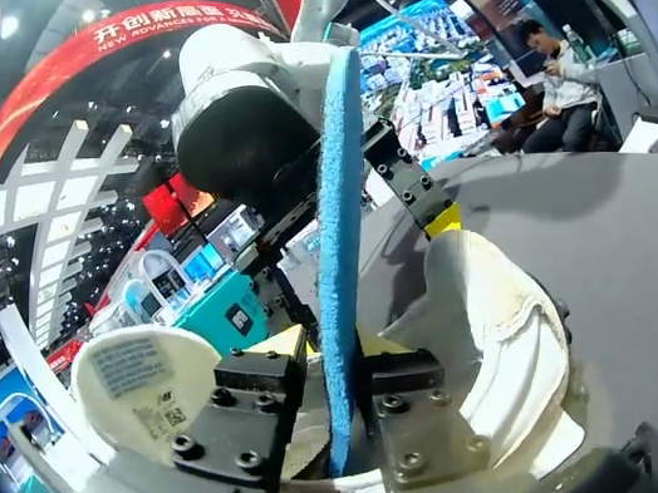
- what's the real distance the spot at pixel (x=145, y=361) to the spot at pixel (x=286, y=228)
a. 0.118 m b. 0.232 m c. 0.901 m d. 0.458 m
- a
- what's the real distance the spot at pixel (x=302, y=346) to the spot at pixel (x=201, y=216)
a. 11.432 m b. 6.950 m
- b
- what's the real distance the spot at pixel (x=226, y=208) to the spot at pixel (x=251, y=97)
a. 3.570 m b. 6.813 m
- b
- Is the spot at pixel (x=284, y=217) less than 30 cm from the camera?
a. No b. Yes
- b
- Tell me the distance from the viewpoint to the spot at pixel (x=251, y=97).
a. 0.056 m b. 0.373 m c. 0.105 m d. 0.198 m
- c
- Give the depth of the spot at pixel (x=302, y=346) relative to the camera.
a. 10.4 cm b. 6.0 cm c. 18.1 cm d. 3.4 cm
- a
